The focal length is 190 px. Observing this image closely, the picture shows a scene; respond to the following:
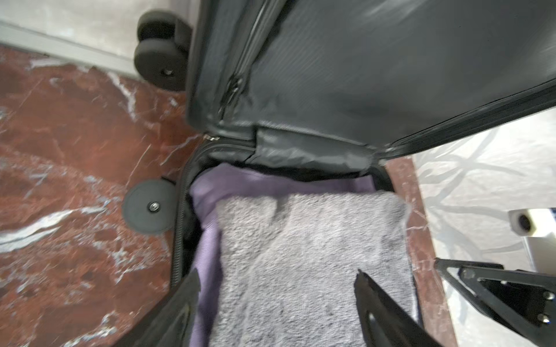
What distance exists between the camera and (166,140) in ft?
0.900

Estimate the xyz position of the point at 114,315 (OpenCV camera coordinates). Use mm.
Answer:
(-174, 143, 208)

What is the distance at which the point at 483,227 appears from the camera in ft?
1.935

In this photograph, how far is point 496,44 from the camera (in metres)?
0.155

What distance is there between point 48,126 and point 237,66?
23.0 cm

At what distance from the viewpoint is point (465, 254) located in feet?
2.028

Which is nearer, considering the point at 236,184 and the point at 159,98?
the point at 236,184

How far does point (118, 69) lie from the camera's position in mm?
265

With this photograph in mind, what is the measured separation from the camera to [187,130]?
292 millimetres

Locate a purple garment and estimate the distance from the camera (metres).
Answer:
[207,240], 0.179 metres

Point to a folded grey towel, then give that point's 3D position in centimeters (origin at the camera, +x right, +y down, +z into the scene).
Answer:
(306,255), at (3.5, 9.2, 23.2)

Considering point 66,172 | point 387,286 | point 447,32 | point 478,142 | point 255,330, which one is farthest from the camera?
point 478,142

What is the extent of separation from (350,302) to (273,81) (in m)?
0.264

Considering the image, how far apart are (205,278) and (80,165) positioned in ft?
0.626

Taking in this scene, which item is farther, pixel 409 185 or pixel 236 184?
pixel 409 185

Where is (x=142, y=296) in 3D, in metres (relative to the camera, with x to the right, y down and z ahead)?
(-0.154, 0.133, 0.223)

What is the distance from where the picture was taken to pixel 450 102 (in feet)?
0.752

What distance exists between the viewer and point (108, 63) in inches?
10.22

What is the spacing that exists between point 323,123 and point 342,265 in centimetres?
17.5
